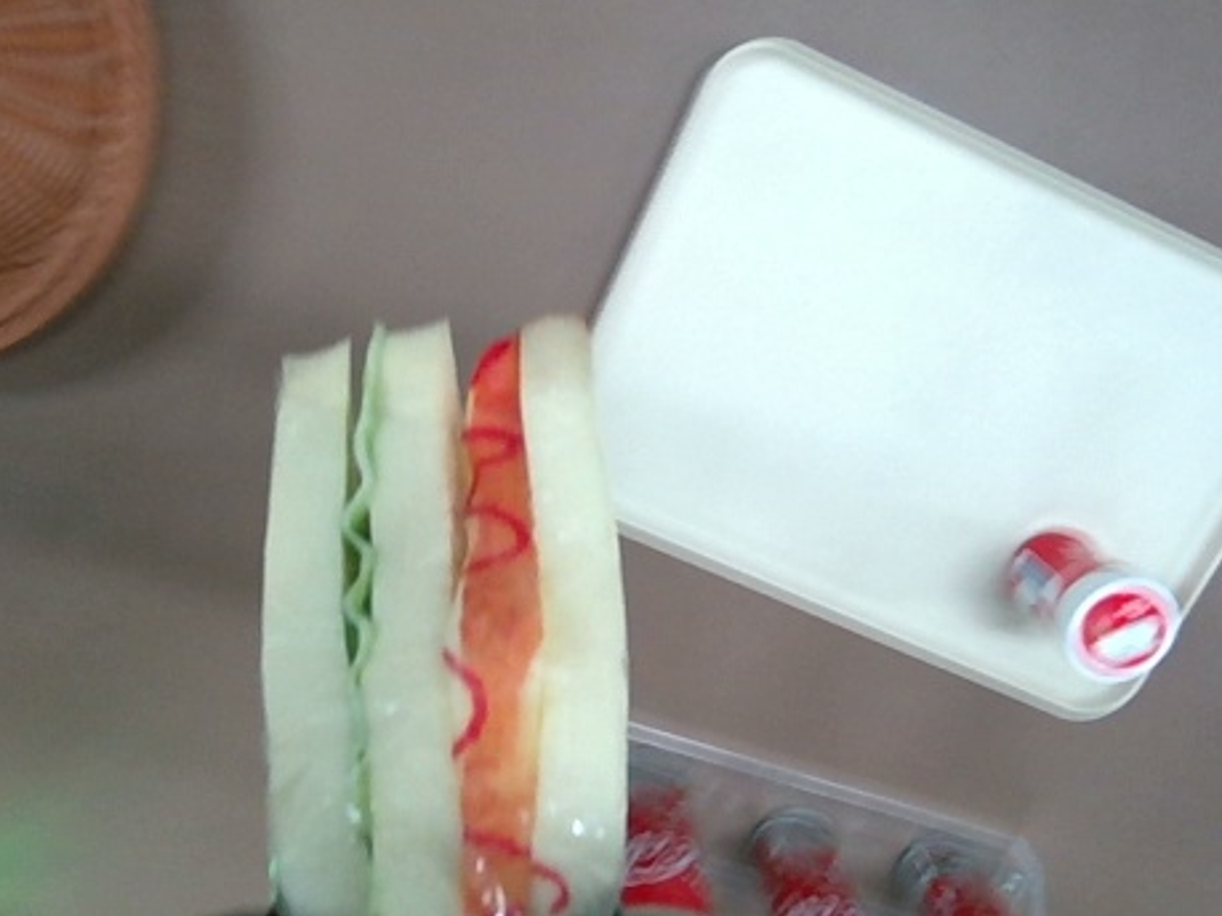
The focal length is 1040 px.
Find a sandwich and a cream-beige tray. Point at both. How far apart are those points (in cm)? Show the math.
Sandwich: pixel (440, 675), depth ≈ 13.5 cm
Cream-beige tray: pixel (933, 368), depth ≈ 55.3 cm
Gap in the image plane ≈ 21.5 cm
Depth gap = 55.3 - 13.5 = 41.8 cm
Distance = sqrt(gap in the image plane^2 + depth gap^2) = sqrt(21.5^2 + 41.8^2) = 47.0 cm
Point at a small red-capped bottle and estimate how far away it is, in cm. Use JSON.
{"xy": [1087, 608], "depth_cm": 51.4}
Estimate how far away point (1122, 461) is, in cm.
56.3
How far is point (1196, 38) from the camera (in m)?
0.51
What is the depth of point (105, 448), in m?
0.57
